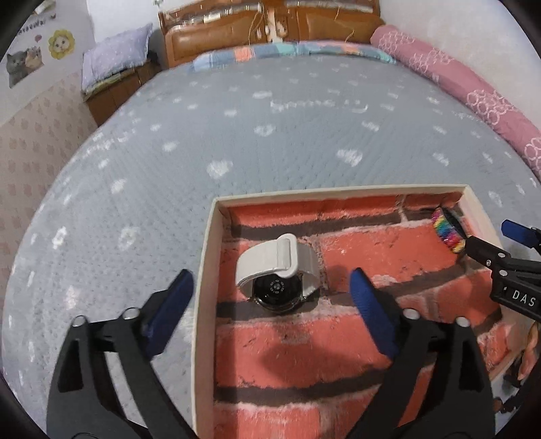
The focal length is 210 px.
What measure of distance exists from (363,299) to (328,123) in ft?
1.13

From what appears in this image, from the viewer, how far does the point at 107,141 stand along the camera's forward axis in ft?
1.50

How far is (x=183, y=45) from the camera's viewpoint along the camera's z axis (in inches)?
42.33

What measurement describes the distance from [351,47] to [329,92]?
3.090ft

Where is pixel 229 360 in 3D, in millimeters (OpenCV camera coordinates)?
(-34, 119, 138)

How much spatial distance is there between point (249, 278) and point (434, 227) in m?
0.22

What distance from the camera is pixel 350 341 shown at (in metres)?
0.14

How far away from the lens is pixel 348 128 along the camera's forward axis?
1.121ft

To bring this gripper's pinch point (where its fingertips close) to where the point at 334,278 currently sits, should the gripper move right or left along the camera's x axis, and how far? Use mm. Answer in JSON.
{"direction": "right", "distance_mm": 58}

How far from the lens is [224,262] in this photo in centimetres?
19.7

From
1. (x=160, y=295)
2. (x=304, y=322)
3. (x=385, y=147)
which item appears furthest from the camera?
(x=385, y=147)

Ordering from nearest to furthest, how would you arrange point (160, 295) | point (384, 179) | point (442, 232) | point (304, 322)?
point (160, 295)
point (304, 322)
point (442, 232)
point (384, 179)

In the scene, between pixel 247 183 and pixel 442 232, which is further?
pixel 247 183

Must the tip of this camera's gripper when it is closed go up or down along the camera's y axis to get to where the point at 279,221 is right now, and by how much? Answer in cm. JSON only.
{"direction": "up", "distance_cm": 2.8}

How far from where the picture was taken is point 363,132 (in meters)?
0.33

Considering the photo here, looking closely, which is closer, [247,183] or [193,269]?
[193,269]

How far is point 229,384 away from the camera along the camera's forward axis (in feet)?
0.41

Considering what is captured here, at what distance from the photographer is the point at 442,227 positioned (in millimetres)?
177

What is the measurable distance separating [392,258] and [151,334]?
0.21 m

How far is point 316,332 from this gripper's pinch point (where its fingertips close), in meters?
0.07

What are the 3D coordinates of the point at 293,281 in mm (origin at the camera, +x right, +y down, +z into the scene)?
(19, 55, 166)

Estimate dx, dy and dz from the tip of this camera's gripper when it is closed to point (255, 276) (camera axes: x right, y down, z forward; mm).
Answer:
(-9, 3, -5)

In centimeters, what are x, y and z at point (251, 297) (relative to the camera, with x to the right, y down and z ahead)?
(-1.6, 7.0, 16.7)

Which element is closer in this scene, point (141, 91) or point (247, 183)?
point (247, 183)

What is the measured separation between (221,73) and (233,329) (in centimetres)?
96.1

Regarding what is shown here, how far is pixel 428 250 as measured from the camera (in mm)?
178

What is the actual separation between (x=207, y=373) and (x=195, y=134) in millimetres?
396
